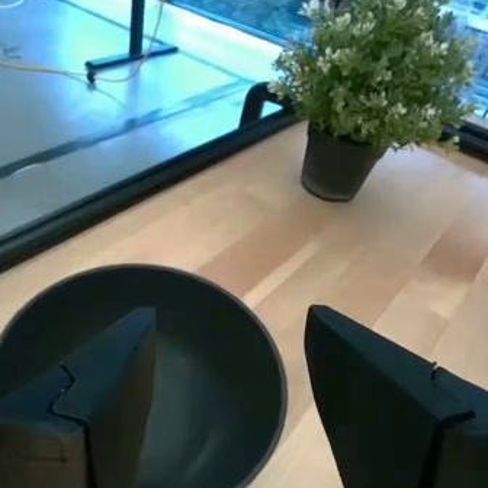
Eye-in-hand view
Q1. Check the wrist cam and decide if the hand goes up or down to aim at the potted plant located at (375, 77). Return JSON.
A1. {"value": "up"}

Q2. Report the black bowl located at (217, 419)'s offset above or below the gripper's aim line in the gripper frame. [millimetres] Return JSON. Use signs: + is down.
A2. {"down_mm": 140}

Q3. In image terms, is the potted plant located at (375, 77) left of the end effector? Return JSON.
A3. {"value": false}

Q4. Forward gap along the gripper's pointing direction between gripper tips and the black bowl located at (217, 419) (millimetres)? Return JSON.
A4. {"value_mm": 136}

